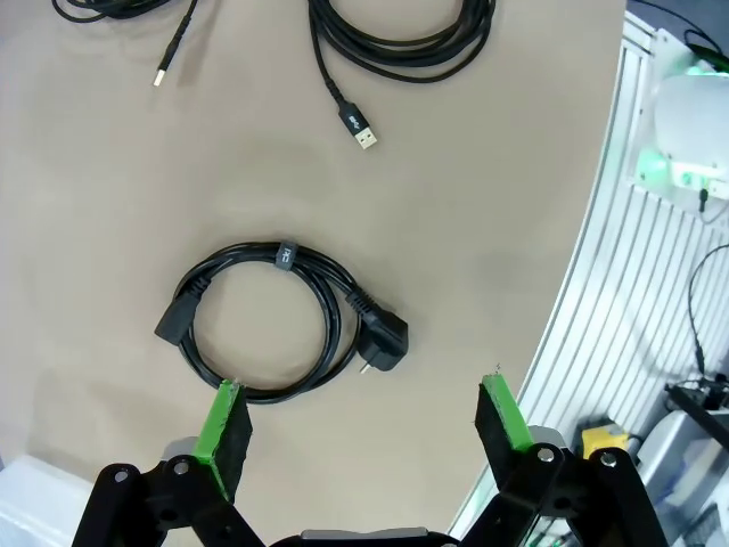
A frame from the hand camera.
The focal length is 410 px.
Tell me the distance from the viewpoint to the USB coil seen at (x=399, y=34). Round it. The distance from the camera to the USB coil seen at (x=399, y=34) is 0.27 metres.
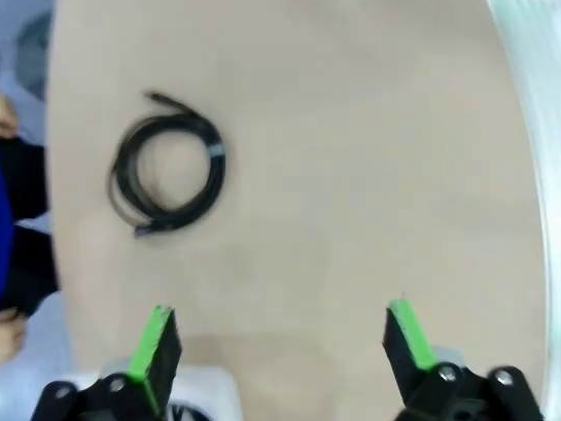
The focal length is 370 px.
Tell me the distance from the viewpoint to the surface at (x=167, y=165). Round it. The distance from the camera to the surface at (x=167, y=165) is 0.41 metres.
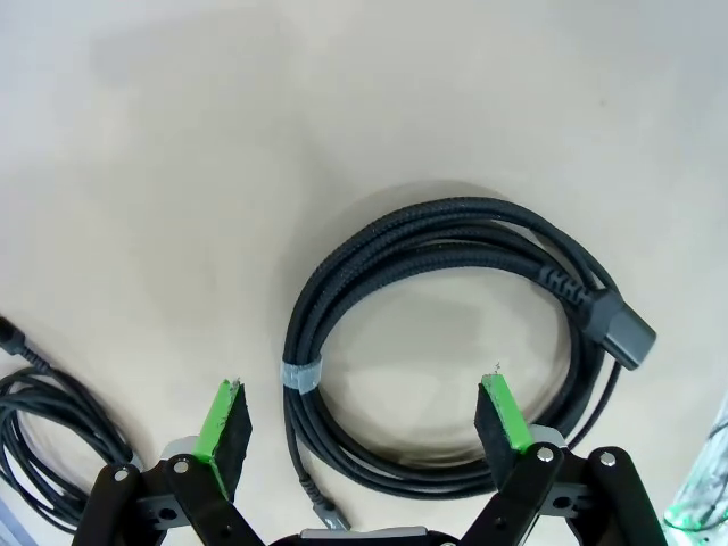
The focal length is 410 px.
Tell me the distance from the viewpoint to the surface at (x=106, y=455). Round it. The distance from the camera to the surface at (x=106, y=455) is 0.18 metres.
